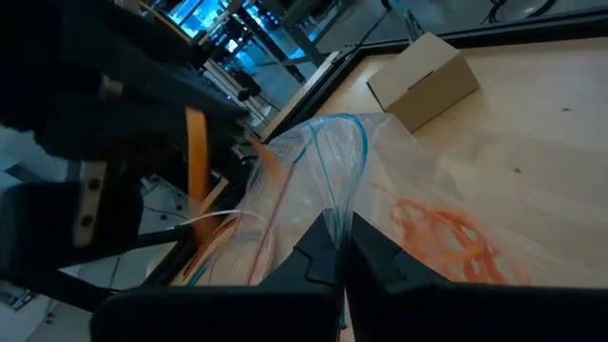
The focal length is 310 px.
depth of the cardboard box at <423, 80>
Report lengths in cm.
35.5cm
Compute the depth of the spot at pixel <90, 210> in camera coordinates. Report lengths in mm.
159mm
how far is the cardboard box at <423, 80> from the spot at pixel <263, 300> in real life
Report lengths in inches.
14.5in
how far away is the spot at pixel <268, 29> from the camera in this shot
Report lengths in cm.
255.6cm
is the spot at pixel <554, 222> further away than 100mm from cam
Yes
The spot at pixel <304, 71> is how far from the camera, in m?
2.657m
